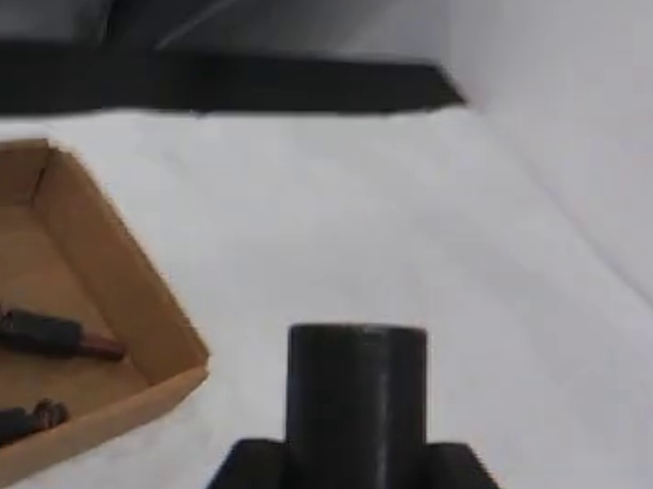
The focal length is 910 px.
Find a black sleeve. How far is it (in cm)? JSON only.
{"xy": [356, 390], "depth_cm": 10.4}
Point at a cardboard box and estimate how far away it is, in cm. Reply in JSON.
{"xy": [118, 240], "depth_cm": 46.4}
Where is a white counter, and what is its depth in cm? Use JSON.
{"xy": [521, 323], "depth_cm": 69.7}
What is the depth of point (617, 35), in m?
0.782
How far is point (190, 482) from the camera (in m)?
0.441
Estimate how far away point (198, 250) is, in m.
0.552
